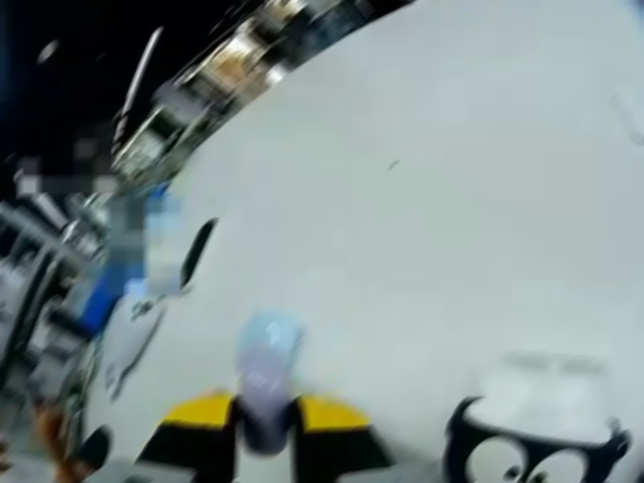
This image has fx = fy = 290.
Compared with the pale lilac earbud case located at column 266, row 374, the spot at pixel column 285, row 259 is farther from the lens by 16 centimetres.
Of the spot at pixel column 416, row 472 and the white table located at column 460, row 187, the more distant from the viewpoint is the white table located at column 460, row 187.
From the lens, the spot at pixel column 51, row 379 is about 115 centimetres away.
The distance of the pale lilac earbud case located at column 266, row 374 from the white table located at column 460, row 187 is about 16 centimetres.
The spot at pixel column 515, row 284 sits 12 centimetres from the camera.
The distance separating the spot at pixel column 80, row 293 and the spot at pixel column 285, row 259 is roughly 195 centimetres.
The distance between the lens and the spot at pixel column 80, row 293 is 141 centimetres.
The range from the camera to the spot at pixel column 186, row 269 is 38 centimetres.
